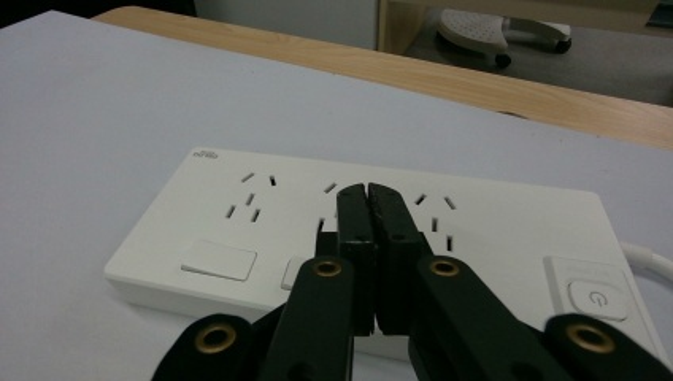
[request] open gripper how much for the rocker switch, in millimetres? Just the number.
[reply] 13
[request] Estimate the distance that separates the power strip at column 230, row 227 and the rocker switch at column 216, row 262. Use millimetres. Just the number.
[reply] 18
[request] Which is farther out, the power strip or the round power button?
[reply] power strip
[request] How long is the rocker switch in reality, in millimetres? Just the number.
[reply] 29
